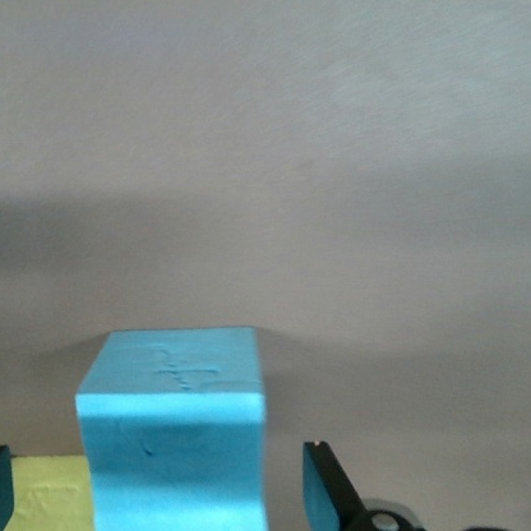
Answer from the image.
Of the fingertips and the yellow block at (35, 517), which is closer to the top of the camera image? the fingertips
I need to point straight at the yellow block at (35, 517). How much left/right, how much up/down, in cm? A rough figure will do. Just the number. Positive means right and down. -5, 4
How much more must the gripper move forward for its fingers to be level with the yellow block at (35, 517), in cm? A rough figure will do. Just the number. 3
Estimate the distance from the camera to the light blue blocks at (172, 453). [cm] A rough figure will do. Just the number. 17
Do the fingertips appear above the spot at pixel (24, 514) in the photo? yes
